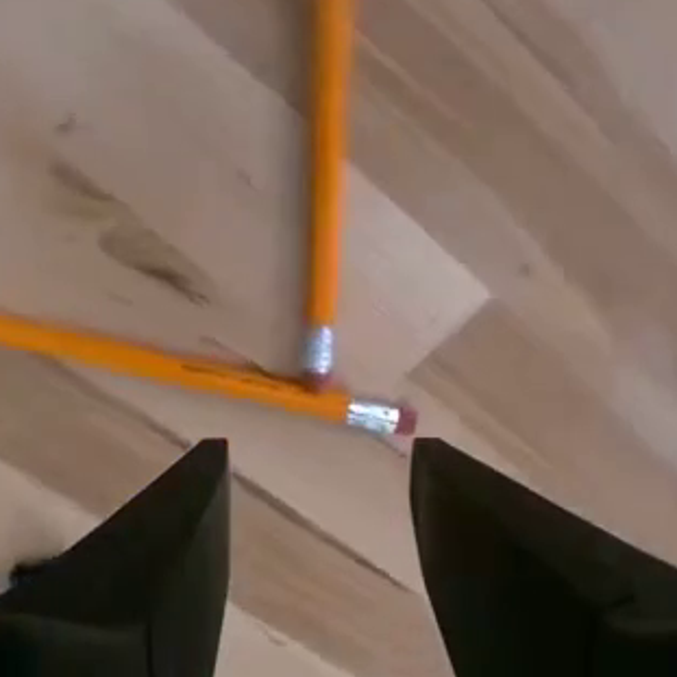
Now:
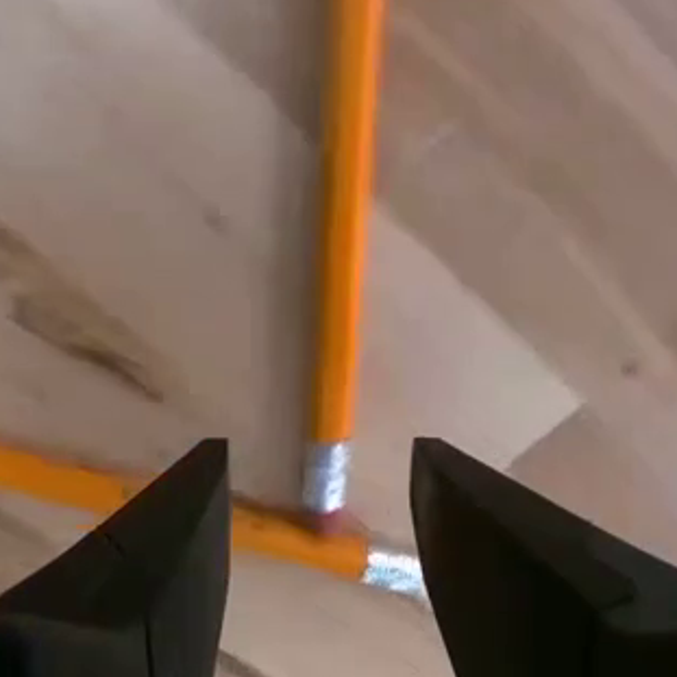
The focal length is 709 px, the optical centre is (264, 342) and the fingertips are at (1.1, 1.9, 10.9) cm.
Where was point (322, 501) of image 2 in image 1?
[316, 364]
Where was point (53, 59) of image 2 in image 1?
[127, 68]
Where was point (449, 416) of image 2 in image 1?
[403, 306]
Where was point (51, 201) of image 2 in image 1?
[127, 166]
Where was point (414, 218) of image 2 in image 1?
[373, 171]
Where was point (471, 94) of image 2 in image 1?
[408, 86]
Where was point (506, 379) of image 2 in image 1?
[439, 280]
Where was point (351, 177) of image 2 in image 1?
[330, 145]
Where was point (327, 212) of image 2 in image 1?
[316, 167]
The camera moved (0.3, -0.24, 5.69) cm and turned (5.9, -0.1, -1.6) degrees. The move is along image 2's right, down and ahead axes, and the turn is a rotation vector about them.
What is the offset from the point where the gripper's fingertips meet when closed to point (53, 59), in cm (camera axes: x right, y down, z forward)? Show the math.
Same point in image 1: (127, 68)
Lens distortion: small
Corrected for the turn = (127, 68) rotated by (-5.9, 0.1, 1.6) degrees = (139, 146)
Shift in y = 146 - 59 = 87 px
Pixels from centre = 146 - 342 = -196 px
Depth = (focal length × move down - pixels from centre × move ahead) / shift = (709 × (-0.24) - (-196) × 5.69) / 87 = (-170.16 - (-1115.24)) / 87 = 945.08 / 87 = 10.9 cm
Right of the camera = (x - centre x) × depth / focal length = (53 - 264) × 10.9 / 709 = -3.2 cm
Down from the camera = (y - centre y) × depth / focal length = (59 - 342) × 10.9 / 709 = -4.4 cm
Offset = (right, down, depth) - fingertips = (-3.2, -4.4, 10.9) - (1.1, 1.9, 10.9) = (-4.3, -6.3, 0.0) cm
Would the fingertips close on that exact spot? no
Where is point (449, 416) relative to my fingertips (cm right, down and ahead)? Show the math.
Same point in image 1: (403, 306)
Lens distortion: small
Corrected for the turn = (403, 306) rotated by (-5.9, 0.1, 1.6) degrees = (404, 383)
Shift in x = 404 - 449 = -45 px
Pixels from centre = 404 - 264 = 140 px
Depth = (focal length × move right - pixels from centre × move ahead) / shift = (709 × 0.3 - 140 × 5.69) / (-45) = (212.7 - 796.6) / (-45) = -583.9 / (-45) = 13.0 cm
Right of the camera = (x - centre x) × depth / focal length = (449 - 264) × 13.0 / 709 = 3.4 cm
Down from the camera = (y - centre y) × depth / focal length = (416 - 342) × 13.0 / 709 = 1.4 cm
Offset = (right, down, depth) - fingertips = (3.4, 1.4, 13.0) - (1.1, 1.9, 10.9) = (2.3, -0.5, 2.1) cm
Would the fingertips close on that exact spot? no
